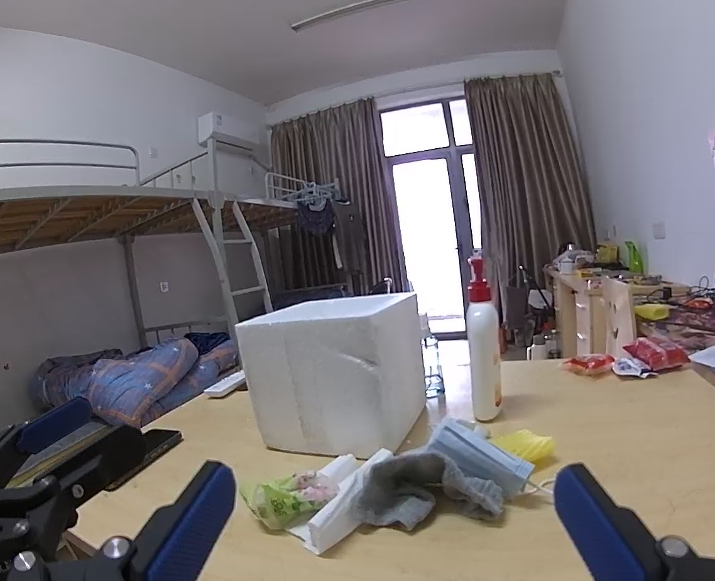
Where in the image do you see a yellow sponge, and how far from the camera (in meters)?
(523, 445), 0.318 meters

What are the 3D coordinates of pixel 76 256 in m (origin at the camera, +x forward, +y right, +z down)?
(2.123, -1.924, -0.321)

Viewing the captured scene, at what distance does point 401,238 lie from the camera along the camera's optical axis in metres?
4.039

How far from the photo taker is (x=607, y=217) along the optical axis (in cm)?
268.0

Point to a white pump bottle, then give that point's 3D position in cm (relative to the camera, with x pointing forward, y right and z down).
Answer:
(485,360), at (43.1, 15.0, 8.1)

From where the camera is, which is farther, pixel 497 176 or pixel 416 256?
pixel 416 256

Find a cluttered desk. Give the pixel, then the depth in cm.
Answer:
(707, 325), 66.2 cm

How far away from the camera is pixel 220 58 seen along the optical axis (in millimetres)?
3088

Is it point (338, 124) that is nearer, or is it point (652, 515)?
point (652, 515)

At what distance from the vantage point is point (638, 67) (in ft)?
4.732

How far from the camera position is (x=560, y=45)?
2917mm

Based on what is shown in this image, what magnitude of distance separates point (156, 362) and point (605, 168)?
330.1 cm

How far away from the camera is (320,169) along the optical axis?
4.159 metres

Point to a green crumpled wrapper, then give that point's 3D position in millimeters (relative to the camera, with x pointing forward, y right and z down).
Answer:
(281, 495), at (282, -67, 166)

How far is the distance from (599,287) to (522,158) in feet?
7.677

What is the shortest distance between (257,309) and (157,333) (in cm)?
138.3

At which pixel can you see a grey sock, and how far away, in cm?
(419, 486), 29.8 cm

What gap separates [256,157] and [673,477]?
14.575 ft

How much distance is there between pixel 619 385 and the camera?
460mm

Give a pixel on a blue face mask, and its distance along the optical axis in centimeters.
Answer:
(479, 451), 27.6 centimeters

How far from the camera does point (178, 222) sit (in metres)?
2.645

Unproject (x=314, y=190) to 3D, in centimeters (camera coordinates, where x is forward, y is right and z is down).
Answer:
(335.0, -38.9, -90.0)

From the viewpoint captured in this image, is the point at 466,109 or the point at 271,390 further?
the point at 466,109
